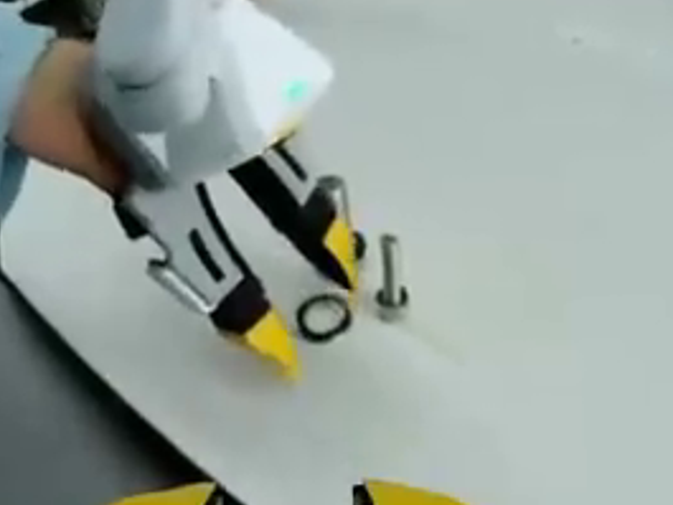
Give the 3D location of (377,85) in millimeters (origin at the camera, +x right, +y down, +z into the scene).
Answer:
(44, -168, 523)

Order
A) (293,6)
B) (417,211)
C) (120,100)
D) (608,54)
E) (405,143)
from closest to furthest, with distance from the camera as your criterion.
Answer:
1. (120,100)
2. (417,211)
3. (405,143)
4. (608,54)
5. (293,6)

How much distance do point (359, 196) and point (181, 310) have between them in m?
0.157

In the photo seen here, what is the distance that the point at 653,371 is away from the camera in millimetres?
270

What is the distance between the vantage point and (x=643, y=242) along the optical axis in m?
0.338

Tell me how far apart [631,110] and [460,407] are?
1.177ft

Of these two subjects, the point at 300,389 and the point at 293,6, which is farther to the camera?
the point at 293,6

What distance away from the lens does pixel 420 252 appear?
0.357 m

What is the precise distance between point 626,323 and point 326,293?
0.192 metres

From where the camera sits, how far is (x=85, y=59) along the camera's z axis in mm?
202

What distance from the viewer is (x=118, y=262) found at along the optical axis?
1.259ft

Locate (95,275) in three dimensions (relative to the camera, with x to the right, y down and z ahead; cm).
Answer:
(-18.1, 1.8, 37.7)

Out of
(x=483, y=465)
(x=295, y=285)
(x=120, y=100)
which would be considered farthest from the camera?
(x=295, y=285)

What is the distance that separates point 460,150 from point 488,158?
25 mm

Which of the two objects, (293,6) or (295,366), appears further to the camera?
(293,6)

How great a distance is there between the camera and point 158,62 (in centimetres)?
14.2

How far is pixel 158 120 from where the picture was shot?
160 millimetres

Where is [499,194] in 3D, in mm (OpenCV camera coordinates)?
(123, -43, 390)

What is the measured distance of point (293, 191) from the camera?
274mm

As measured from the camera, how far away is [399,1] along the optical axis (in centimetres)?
69.6

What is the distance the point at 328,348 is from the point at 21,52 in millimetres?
228

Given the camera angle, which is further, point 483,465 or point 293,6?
point 293,6

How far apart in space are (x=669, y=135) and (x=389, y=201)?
282 mm
